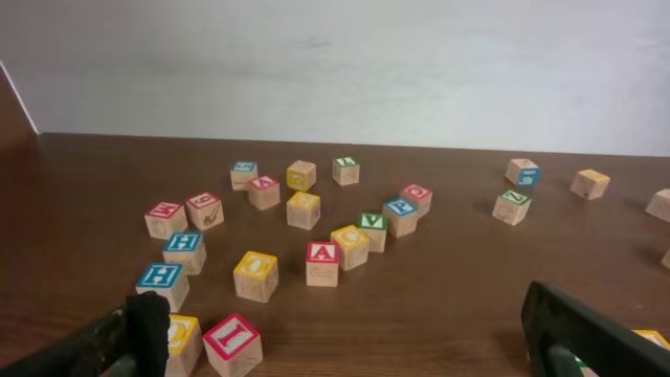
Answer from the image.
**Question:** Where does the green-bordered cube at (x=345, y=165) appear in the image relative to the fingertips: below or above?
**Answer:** Above.

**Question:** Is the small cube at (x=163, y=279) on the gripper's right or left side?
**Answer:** Left.

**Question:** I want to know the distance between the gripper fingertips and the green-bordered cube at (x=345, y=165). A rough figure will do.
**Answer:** 39 cm.

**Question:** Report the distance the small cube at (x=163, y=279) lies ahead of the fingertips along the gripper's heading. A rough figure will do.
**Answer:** 15 cm.

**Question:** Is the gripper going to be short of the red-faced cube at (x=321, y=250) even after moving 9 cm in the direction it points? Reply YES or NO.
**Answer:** YES.

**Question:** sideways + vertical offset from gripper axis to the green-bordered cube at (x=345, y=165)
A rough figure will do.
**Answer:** 1 cm to the right / 11 cm down.

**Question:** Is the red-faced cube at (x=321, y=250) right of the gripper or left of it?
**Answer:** Left.

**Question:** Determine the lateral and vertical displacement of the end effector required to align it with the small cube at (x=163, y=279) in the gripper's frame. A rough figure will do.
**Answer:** 14 cm to the left / 12 cm down.

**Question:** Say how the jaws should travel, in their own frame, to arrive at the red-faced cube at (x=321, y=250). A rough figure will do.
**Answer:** 1 cm to the left / 12 cm down / 19 cm forward.

